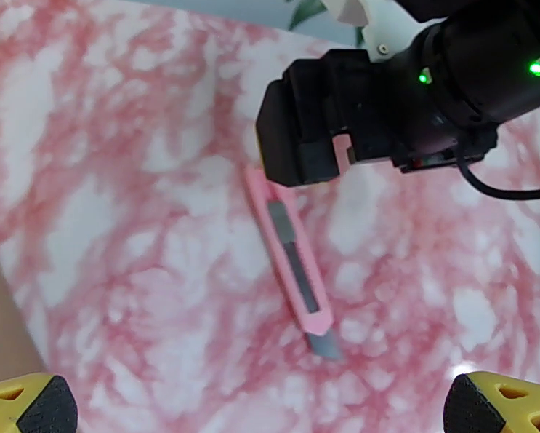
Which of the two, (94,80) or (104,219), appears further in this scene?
(94,80)

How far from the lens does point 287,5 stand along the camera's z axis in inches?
19.64

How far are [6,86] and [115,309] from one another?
257 millimetres

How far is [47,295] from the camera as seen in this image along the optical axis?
34.0 centimetres

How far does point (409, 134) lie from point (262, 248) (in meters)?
0.168

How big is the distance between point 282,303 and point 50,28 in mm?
373

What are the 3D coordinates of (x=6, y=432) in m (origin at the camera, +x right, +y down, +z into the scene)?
(-0.043, 0.038, 0.066)

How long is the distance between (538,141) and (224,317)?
1.150 ft

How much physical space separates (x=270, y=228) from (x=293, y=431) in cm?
15.5

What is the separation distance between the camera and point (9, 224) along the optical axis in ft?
1.184

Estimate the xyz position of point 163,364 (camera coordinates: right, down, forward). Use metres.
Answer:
(-0.073, 0.105, 0.328)

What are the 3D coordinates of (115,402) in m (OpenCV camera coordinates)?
(-0.105, 0.132, 0.312)

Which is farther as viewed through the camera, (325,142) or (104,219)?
(104,219)

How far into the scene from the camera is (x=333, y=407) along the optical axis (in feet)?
1.059

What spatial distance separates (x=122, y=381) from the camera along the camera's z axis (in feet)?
1.047

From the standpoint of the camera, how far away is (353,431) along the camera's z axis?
1.036 ft

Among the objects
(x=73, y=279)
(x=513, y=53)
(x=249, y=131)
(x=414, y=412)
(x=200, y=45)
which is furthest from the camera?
(x=200, y=45)

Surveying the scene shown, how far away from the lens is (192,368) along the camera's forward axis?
0.328 metres

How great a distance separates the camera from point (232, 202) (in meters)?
0.387

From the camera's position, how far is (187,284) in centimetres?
35.4

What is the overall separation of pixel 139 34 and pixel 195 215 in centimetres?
21.2

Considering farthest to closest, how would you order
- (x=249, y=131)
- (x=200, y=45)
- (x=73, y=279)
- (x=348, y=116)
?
(x=200, y=45)
(x=249, y=131)
(x=73, y=279)
(x=348, y=116)
